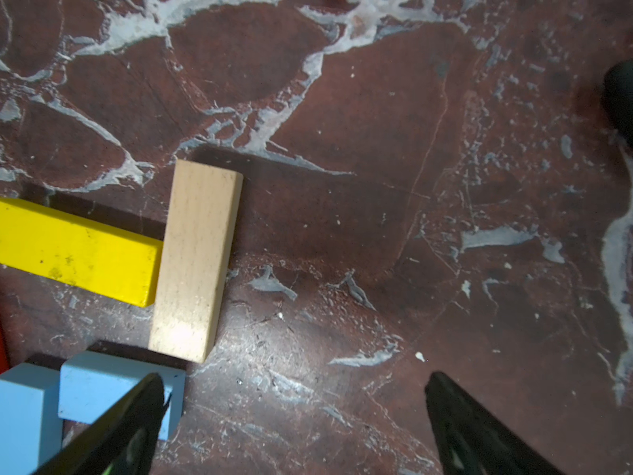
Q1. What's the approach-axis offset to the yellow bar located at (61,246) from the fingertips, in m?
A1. 0.052

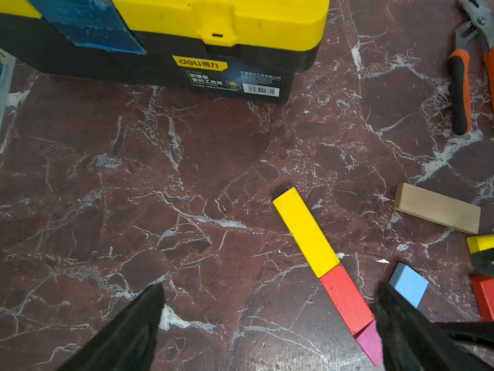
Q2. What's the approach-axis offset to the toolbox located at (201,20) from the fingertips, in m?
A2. 0.128

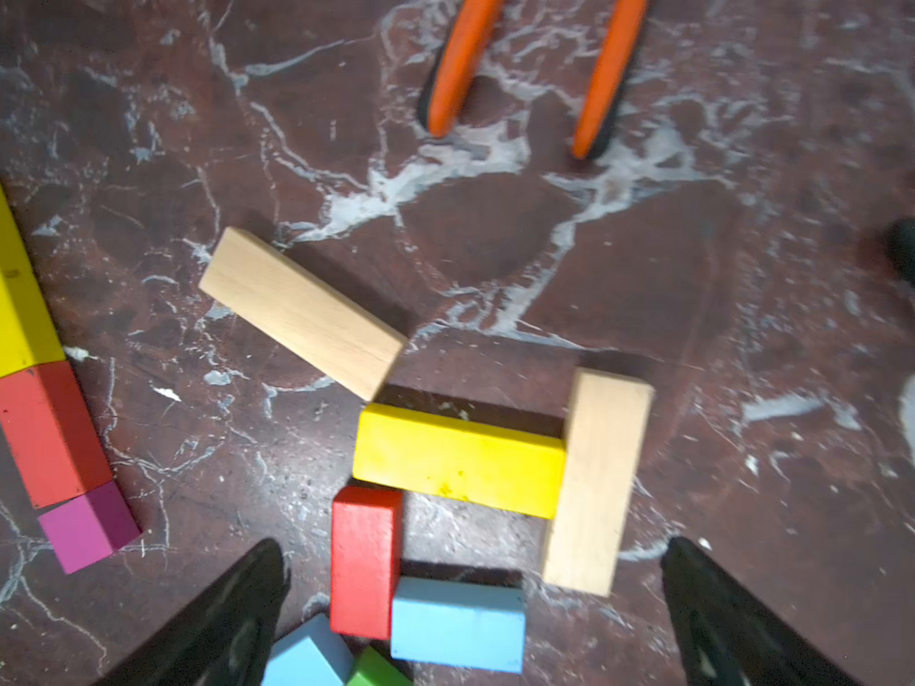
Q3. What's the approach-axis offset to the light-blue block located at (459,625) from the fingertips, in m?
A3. 0.039

